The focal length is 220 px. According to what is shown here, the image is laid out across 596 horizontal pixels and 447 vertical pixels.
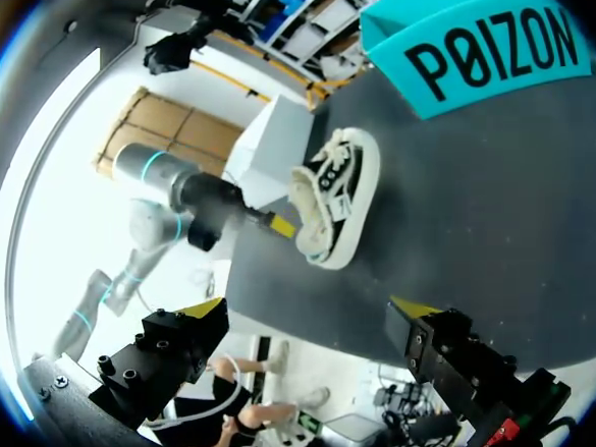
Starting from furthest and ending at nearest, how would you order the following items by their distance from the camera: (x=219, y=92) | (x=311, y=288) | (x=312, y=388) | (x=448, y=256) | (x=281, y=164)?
(x=219, y=92) > (x=312, y=388) > (x=281, y=164) > (x=311, y=288) > (x=448, y=256)

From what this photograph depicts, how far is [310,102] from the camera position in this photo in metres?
2.055

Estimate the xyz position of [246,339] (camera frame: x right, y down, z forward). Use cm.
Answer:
(-45.6, 99.2, 162.7)

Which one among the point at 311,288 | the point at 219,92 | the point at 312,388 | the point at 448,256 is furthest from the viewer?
the point at 219,92

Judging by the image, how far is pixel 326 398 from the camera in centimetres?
101.6

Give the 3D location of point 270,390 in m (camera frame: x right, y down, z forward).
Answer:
(-0.257, 1.439, 1.445)

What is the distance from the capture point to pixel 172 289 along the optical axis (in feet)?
4.451

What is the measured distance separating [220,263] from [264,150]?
108.9 centimetres

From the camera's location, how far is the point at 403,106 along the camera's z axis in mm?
334

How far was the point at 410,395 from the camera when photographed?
0.563 m

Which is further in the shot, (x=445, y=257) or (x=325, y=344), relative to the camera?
(x=325, y=344)

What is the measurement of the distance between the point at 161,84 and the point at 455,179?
2339 mm

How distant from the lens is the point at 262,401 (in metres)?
1.456

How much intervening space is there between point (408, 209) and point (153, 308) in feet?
5.507

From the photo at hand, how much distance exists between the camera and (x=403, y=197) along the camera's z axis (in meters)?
0.286

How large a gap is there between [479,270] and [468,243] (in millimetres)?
34

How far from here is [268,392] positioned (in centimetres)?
145.1

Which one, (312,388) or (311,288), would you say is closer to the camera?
(311,288)

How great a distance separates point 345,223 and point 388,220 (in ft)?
0.211

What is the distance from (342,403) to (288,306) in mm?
1055

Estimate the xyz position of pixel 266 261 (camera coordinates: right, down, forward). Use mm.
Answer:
(-85, 100, 569)

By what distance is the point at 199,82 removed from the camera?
164.5 cm

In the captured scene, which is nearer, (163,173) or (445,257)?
(445,257)
